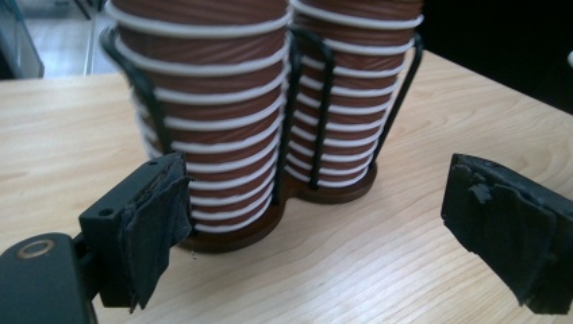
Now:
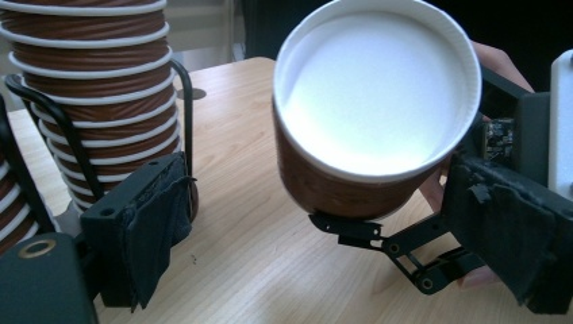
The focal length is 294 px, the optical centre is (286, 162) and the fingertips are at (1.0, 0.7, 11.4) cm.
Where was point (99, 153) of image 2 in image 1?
[340, 100]
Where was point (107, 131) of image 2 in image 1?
[354, 81]
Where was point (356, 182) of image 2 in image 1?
out of view
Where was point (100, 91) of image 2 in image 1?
[366, 40]
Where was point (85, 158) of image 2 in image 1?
[328, 104]
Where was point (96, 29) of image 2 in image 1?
out of view
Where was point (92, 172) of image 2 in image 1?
[326, 118]
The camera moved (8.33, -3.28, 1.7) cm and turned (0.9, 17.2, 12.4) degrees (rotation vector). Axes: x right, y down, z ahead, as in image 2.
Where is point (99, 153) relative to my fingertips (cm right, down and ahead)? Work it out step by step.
Match in image 1: (340, 100)
Lens distortion: small
Without the rotation = (340, 100) rotated by (-0.9, -17.2, -12.4) degrees = (238, 104)
Shift in x = 238 − 99 = 139 px
Pixels from centre = 238 − 286 = -48 px
Depth = (focal length × move right − pixels from centre × move ahead) ÷ shift = (294 × 8.33 − (-48) × 1.7) ÷ 139 = (2449.02 − (-81.6)) ÷ 139 = 2530.62 ÷ 139 = 18.2 cm
Right of the camera = (x − centre x) × depth ÷ focal length = (99 − 286) × 18.2 ÷ 294 = -11.6 cm
Down from the camera = (y − centre y) × depth ÷ focal length = (153 − 162) × 18.2 ÷ 294 = -0.6 cm
Offset = (right, down, depth) − fingertips = (-11.6, -0.6, 18.2) − (1.0, 0.7, 11.4) = (-12.6, -1.3, 6.8) cm
Between the fingers? no
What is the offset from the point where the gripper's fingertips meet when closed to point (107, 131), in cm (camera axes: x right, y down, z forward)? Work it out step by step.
Match in image 1: (354, 81)
Lens distortion: small
Without the rotation = (354, 81) rotated by (-0.9, -17.2, -12.4) degrees = (247, 84)
Shift in x = 247 − 107 = 140 px
Pixels from centre = 247 − 286 = -39 px
Depth = (focal length × move right − pixels from centre × move ahead) ÷ shift = (294 × 8.33 − (-39) × 1.7) ÷ 140 = (2449.02 − (-66.3)) ÷ 140 = 2515.32 ÷ 140 = 18.0 cm
Right of the camera = (x − centre x) × depth ÷ focal length = (107 − 286) × 18.0 ÷ 294 = -11.0 cm
Down from the camera = (y − centre y) × depth ÷ focal length = (131 − 162) × 18.0 ÷ 294 = -1.9 cm
Offset = (right, down, depth) − fingertips = (-11.0, -1.9, 18.0) − (1.0, 0.7, 11.4) = (-12.0, -2.6, 6.6) cm
Between the fingers? no
